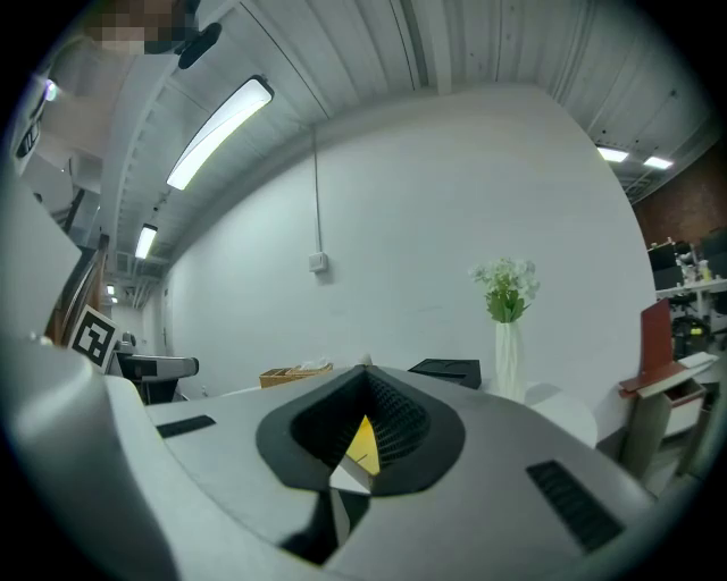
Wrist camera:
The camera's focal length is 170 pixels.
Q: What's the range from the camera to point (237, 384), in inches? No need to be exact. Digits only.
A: 42
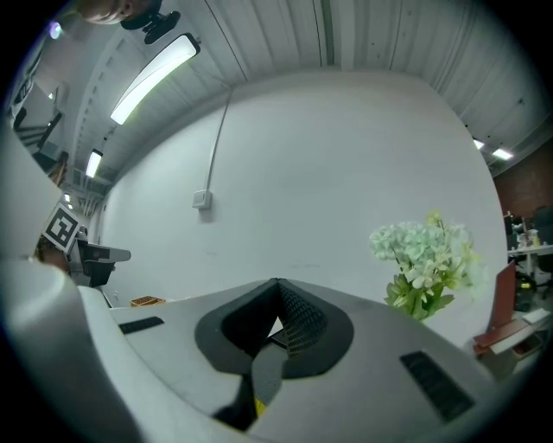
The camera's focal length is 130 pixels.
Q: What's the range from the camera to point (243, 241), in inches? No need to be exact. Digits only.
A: 21
